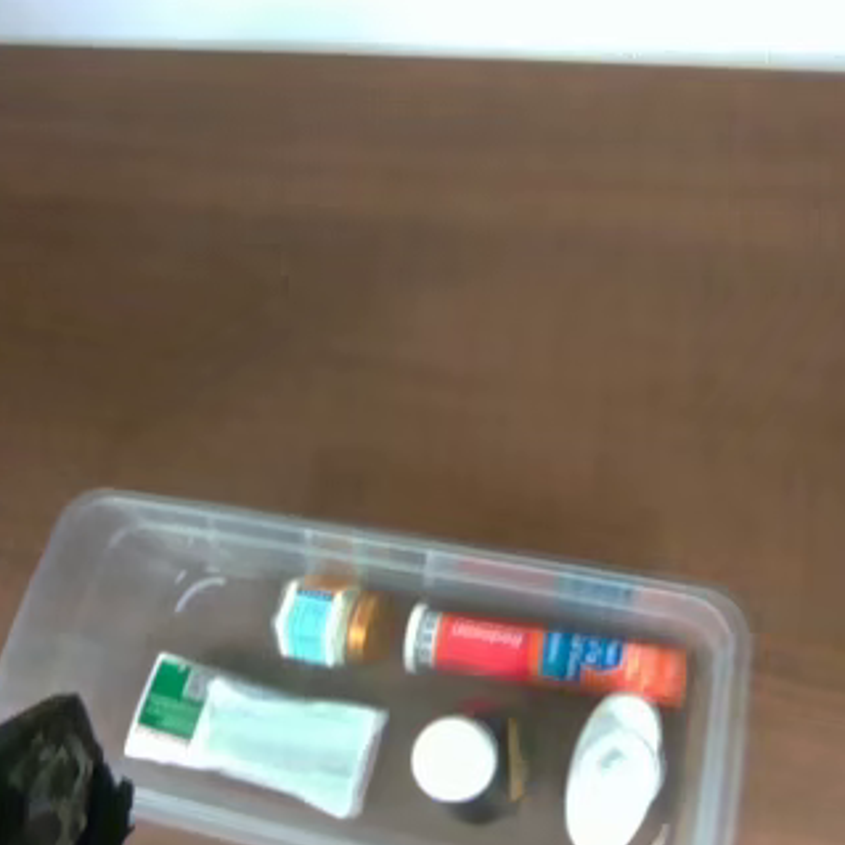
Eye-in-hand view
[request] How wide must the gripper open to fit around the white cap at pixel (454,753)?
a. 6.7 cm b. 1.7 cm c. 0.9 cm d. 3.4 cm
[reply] d
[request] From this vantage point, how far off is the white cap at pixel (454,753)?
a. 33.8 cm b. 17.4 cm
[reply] a
